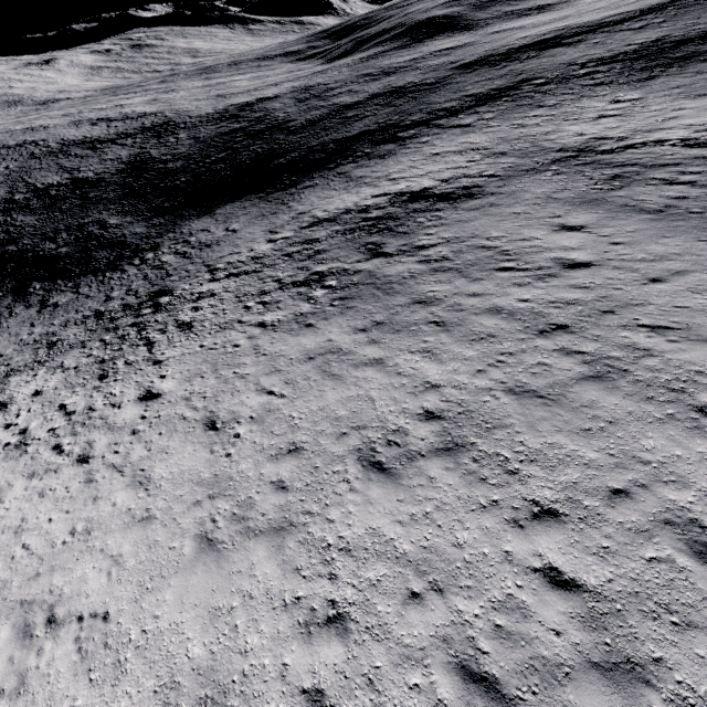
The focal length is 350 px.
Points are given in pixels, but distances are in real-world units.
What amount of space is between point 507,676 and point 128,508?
9568 mm

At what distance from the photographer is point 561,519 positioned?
6340mm

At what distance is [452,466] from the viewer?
25.6 feet

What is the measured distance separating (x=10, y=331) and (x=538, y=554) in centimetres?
4099

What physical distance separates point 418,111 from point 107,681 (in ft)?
151

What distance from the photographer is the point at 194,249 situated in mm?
31422

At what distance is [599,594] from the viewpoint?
5391 mm

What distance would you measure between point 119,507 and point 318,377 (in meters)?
6.68

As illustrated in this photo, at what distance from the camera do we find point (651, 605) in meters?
5.14

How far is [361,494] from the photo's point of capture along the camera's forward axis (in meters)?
7.89

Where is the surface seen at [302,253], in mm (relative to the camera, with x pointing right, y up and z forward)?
(-3204, 6235, 22047)

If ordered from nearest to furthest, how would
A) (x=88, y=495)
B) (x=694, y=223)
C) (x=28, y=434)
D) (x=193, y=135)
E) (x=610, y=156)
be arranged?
(x=88, y=495) → (x=694, y=223) → (x=28, y=434) → (x=610, y=156) → (x=193, y=135)

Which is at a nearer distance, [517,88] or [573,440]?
[573,440]

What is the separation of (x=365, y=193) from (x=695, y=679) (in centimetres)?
2743

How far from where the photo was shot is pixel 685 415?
7.20m

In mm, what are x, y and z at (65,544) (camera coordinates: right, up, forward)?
(-7581, -5020, 9312)

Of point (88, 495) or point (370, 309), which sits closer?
point (88, 495)

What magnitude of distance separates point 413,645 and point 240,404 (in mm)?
8582

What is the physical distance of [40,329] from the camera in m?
28.8

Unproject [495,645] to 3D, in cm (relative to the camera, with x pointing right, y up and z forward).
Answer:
(211, -434, 525)

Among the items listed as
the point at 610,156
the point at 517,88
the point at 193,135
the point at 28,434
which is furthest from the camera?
the point at 193,135

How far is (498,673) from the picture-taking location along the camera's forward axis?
500 cm

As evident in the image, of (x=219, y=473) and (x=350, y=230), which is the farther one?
(x=350, y=230)
